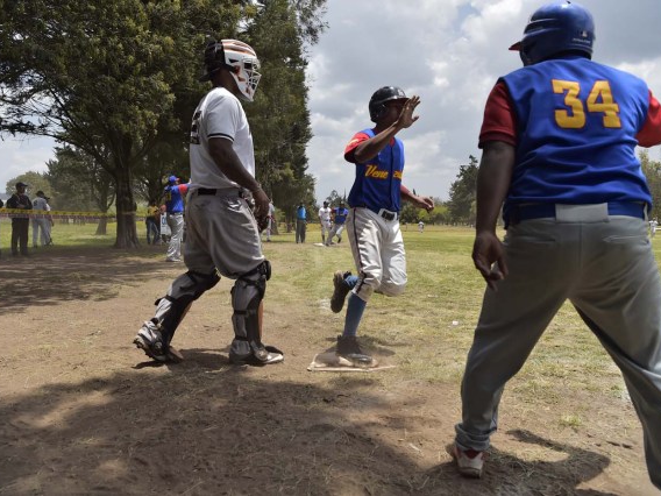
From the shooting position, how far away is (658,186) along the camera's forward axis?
69.7m

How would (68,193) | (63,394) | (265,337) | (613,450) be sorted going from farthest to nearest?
(68,193) → (265,337) → (63,394) → (613,450)

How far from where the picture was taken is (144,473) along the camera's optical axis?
91.6 inches

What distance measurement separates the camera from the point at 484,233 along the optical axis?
7.23 ft

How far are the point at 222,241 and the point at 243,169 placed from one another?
0.54 meters

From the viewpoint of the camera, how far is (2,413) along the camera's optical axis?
9.80 feet

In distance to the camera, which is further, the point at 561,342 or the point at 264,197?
the point at 561,342

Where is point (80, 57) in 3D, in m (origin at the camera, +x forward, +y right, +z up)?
(9.74, -4.55, 3.47)

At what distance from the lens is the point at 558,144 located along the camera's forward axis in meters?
2.12

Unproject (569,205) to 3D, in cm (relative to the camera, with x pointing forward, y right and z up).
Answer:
(206, 91, 16)

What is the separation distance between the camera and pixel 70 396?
3.29 m

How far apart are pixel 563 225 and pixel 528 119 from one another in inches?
17.6

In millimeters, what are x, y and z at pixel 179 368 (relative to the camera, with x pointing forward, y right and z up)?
(3923, -1105, -883)

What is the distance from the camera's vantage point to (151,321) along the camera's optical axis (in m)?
3.90

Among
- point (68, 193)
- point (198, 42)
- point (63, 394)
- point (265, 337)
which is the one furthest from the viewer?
point (68, 193)

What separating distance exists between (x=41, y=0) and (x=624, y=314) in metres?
9.49

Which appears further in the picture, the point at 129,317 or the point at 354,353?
the point at 129,317

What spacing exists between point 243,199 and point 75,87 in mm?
9151

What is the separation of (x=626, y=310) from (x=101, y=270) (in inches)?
432

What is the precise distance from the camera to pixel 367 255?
4278mm

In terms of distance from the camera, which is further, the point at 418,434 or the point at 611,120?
the point at 418,434

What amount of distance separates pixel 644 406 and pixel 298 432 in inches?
62.4

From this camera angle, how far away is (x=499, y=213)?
224cm
